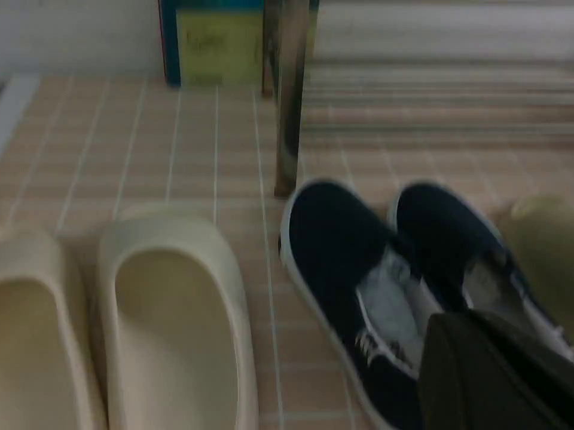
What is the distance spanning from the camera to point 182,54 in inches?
24.94

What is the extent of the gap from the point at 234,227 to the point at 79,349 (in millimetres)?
187

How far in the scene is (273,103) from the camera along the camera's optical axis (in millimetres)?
632

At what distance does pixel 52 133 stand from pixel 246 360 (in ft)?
1.19

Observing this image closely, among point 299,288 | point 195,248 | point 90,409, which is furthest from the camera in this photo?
point 299,288

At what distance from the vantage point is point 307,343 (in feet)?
1.32

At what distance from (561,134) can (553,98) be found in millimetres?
69

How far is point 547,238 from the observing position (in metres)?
0.44

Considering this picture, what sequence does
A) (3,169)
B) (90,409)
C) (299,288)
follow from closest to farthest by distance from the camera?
(90,409) → (299,288) → (3,169)

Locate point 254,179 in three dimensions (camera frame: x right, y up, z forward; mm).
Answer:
(-32, 35, 533)

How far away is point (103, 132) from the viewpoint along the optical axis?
1.883 ft

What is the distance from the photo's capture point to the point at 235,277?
38.9cm

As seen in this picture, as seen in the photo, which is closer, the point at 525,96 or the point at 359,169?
the point at 359,169

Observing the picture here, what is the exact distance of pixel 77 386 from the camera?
0.32m

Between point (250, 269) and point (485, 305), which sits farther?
point (250, 269)

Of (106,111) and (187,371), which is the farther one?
(106,111)

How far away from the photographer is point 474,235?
0.38m

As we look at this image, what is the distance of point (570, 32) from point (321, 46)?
311mm

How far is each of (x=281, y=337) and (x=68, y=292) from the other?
0.16 meters

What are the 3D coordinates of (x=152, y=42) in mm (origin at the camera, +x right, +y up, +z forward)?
(-164, 211, 653)

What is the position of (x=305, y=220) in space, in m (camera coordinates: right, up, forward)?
(0.014, -0.004, 0.418)

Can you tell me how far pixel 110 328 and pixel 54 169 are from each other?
241 millimetres

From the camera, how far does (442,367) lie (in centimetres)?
10.4
